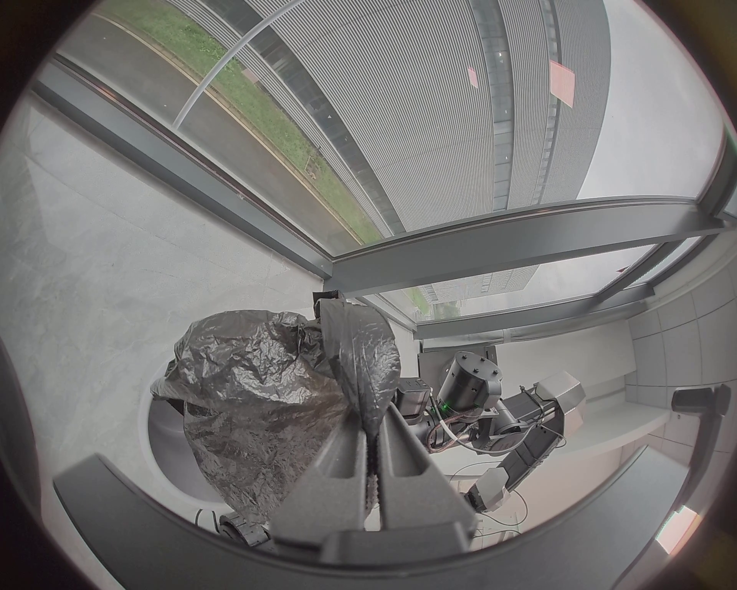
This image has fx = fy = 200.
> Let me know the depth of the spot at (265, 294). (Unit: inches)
21.0 inches
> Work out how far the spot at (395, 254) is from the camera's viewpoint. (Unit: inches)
26.9 inches
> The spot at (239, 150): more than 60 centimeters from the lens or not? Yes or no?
No
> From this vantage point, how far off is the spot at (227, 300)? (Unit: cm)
42.5 centimeters
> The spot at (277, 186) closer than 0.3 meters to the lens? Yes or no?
No
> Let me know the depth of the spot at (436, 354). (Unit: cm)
210.5 centimeters
